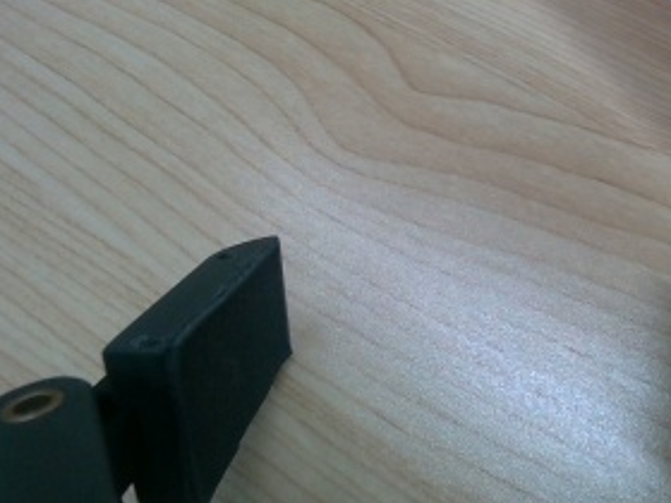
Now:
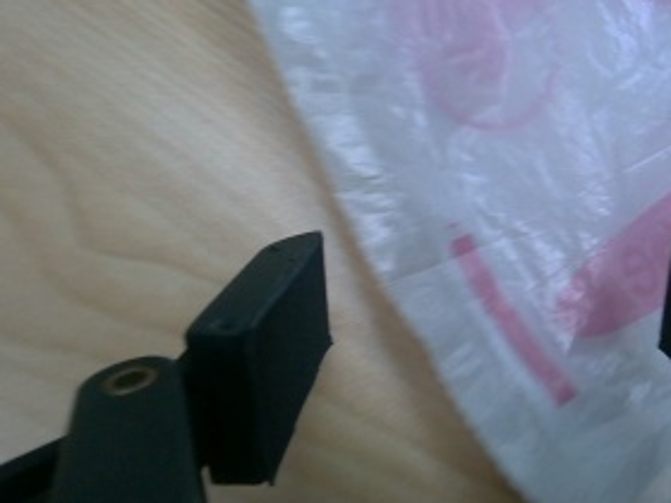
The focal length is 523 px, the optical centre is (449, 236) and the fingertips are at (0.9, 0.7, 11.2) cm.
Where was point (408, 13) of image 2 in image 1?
out of view
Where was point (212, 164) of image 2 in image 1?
[507, 30]
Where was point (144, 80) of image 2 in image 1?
out of view
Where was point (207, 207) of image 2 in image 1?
[511, 59]
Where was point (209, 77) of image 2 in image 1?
out of view
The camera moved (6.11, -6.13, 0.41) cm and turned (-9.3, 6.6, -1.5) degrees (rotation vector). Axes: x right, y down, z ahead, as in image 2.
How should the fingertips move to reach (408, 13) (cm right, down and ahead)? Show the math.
Match in image 1: out of view, so can't triangulate
Estimated depth: about 14.0 cm
Right of the camera = (x - centre x) * depth / focal length = (408 - 449) * 14.0 / 523 = -1.1 cm
Down from the camera = (y - centre y) * depth / focal length = (13 - 236) * 14.0 / 523 = -6.0 cm
Offset = (right, down, depth) - fingertips = (-1.1, -6.0, 14.0) - (0.9, 0.7, 11.2) = (-2.0, -6.7, 2.8) cm
Between the fingers? no
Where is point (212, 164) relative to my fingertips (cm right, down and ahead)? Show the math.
Match in image 1: (507, 30)
Lens distortion: small
Without the rotation = (507, 30) rotated by (9.3, -6.6, 1.5) degrees = (456, -73)
Disparity in x = 456 - 212 = 244 px
Pixels from centre = 456 - 449 = 7 px
Depth = (focal length * move right - pixels from centre * move ahead) / disparity = (523 * 6.11 - 7 * 0.41) / 244 = (3195.53 - 2.87) / 244 = 3192.66 / 244 = 13.1 cm
Right of the camera = (x - centre x) * depth / focal length = (212 - 449) * 13.1 / 523 = -5.9 cm
Down from the camera = (y - centre y) * depth / focal length = (164 - 236) * 13.1 / 523 = -1.8 cm
Offset = (right, down, depth) - fingertips = (-5.9, -1.8, 13.1) - (0.9, 0.7, 11.2) = (-6.8, -2.5, 1.9) cm
Between the fingers? no
